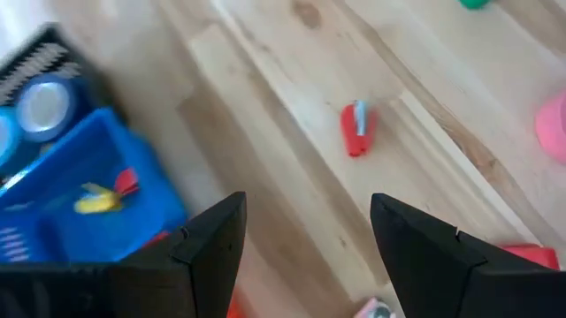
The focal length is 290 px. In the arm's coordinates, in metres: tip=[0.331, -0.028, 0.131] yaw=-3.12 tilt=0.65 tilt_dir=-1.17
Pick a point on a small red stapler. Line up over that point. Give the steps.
Small red stapler: at (354, 129)
Going straight down, the gripper lands at: (342, 223)
Offset right in the image ≈ 0.014 m
Offset up in the image ≈ 0.073 m
Image right, in the arm's axes = (cos(yaw), sin(yaw)) = (cos(-3.12), sin(-3.12)) = (-1.000, -0.022)
Image up, in the arm's axes = (-sin(yaw), cos(yaw)) = (0.022, -1.000)
Move = offset right · image right + offset up · image up = 0.014 · (-1.000, -0.022) + 0.073 · (0.022, -1.000) = (-0.012, -0.073) m
Target = tip + move = (0.331, -0.028) + (-0.012, -0.073) = (0.319, -0.101) m
Length of the move = √((-0.012)² + (-0.073)²) = 0.074 m
Lined up before the move (within 0.02 m)? 0.074 ≥ 0.02, so no
